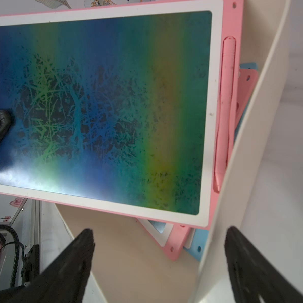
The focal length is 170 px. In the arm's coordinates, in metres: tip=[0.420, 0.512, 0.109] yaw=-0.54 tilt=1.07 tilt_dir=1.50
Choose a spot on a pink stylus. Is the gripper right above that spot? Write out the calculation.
Pink stylus: at (226, 112)
Spot straight below the gripper: (218, 237)
Gap right in the image: about 0.039 m
Gap up in the image: about 0.083 m
Image right, in the arm's axes = (cos(yaw), sin(yaw)) = (cos(-0.54), sin(-0.54)) = (0.858, -0.514)
Image up, in the arm's axes = (-sin(yaw), cos(yaw)) = (0.514, 0.858)
Move = gap right * image right + gap up * image up = 0.039 * (0.858, -0.514) + 0.083 * (0.514, 0.858) = (0.076, 0.051) m
Goal = tip + move = (0.420, 0.512) + (0.076, 0.051) = (0.496, 0.563) m
Distance to move = sqrt(0.076^2 + 0.051^2) = 0.092 m
Lined up (within 0.02 m)? 0.092 >= 0.02, so no
